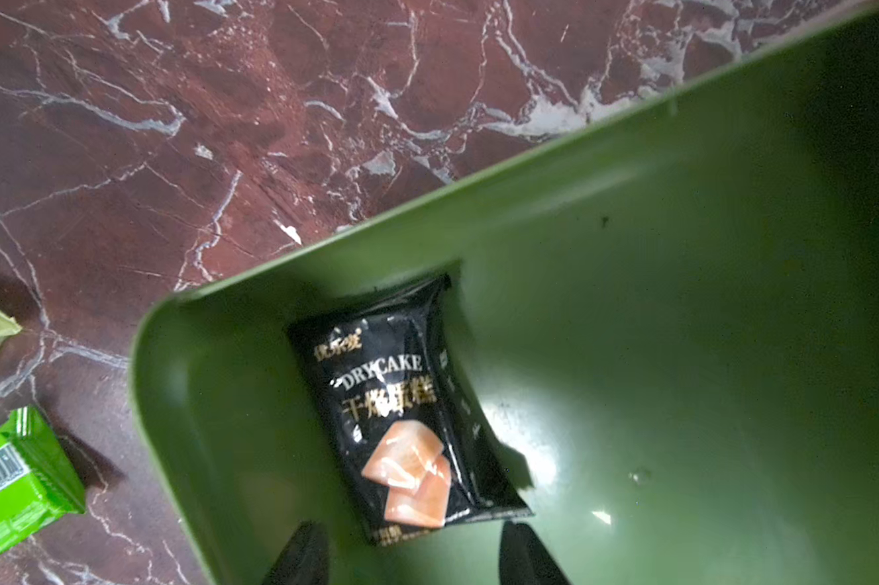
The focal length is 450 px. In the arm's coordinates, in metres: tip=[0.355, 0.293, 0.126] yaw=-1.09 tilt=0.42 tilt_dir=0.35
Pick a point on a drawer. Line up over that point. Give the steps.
Drawer: at (750, 312)
Spot straight below the gripper: (408, 467)
Offset right in the picture ≈ 0.095 m
Offset up in the picture ≈ 0.044 m
Picture right, in the arm's axes = (cos(yaw), sin(yaw)) = (cos(-1.09), sin(-1.09)) = (0.462, -0.887)
Picture up, in the arm's axes = (-sin(yaw), cos(yaw)) = (0.887, 0.462)
Move = offset right * picture right + offset up * picture up = 0.095 * (0.462, -0.887) + 0.044 * (0.887, 0.462) = (0.083, -0.064) m
Target = tip + move = (0.355, 0.293) + (0.083, -0.064) = (0.438, 0.229) m
Distance to move = sqrt(0.083^2 + (-0.064)^2) = 0.105 m
Lined up already (within 0.02 m)? 0.105 >= 0.02, so no
